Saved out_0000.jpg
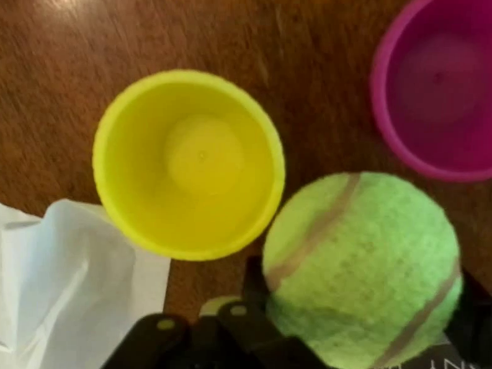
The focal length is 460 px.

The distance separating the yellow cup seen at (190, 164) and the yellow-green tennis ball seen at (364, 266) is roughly 8.1 cm.
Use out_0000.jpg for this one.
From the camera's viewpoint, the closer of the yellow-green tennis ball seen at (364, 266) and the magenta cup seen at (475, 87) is the yellow-green tennis ball.
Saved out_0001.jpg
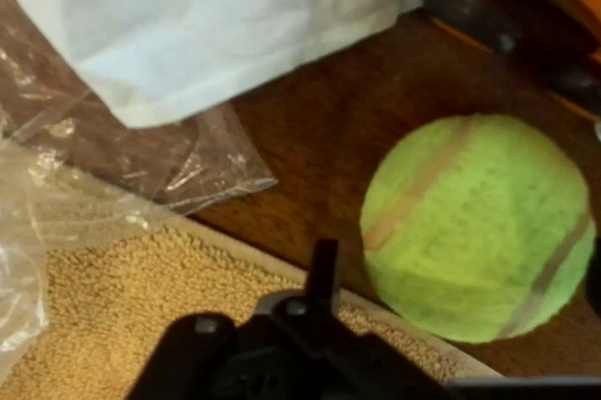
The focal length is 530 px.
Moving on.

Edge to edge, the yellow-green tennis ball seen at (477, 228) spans 6.4 cm.
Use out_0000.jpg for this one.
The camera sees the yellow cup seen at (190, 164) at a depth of 17.1 cm.
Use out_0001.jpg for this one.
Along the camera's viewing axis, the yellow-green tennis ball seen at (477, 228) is 13.7 cm out.
